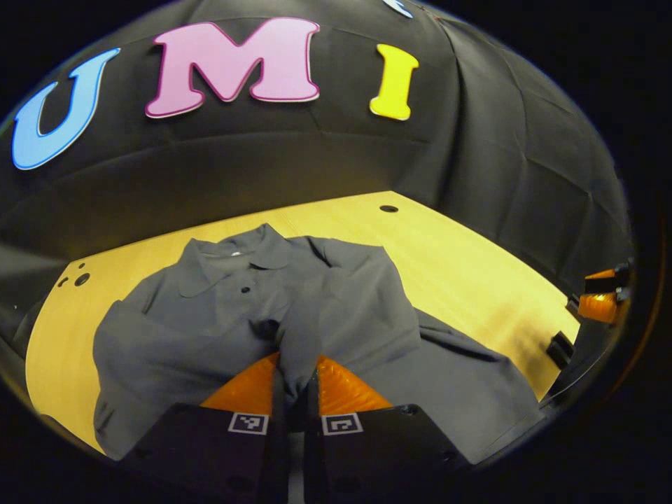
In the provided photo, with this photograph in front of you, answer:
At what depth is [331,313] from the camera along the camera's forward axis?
24.9 cm

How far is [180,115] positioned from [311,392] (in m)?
0.504

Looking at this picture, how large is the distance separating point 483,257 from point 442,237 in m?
0.115

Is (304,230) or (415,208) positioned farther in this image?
(415,208)

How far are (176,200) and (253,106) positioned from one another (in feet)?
0.981

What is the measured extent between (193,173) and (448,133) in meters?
0.752

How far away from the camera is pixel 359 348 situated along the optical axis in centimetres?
20.4

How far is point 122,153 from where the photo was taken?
9.77 inches

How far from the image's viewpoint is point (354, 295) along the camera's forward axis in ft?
0.897

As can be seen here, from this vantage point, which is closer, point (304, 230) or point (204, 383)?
point (204, 383)

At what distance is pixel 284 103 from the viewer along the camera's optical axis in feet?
1.194

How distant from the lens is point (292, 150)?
465 millimetres

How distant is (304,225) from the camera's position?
1.637 ft

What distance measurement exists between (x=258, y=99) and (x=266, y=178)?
223 mm

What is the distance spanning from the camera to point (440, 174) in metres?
0.671

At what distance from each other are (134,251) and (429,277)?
0.661 metres

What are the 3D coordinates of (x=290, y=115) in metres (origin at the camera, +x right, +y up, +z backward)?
(-0.084, 0.339, -0.395)

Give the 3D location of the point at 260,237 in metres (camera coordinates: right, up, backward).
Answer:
(-0.151, 0.034, -0.433)

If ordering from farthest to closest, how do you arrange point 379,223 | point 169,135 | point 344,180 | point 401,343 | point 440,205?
point 440,205 → point 344,180 → point 379,223 → point 169,135 → point 401,343

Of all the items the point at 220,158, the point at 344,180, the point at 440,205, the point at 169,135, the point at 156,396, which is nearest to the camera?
the point at 156,396

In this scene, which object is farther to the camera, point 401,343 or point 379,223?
point 379,223

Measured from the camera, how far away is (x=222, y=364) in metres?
0.164

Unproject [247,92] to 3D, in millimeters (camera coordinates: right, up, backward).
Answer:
(-154, 363, -310)
